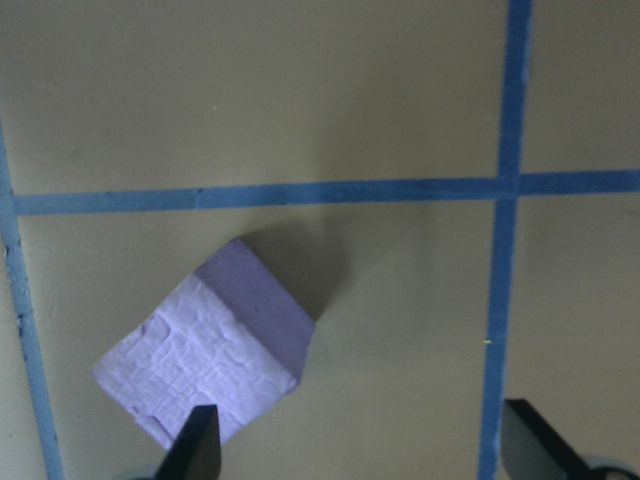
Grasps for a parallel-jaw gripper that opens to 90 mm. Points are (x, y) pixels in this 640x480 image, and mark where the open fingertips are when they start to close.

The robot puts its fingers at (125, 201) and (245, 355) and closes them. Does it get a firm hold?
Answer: No

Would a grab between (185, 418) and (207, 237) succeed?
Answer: Yes

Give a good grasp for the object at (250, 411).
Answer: [[158, 262], [276, 409]]

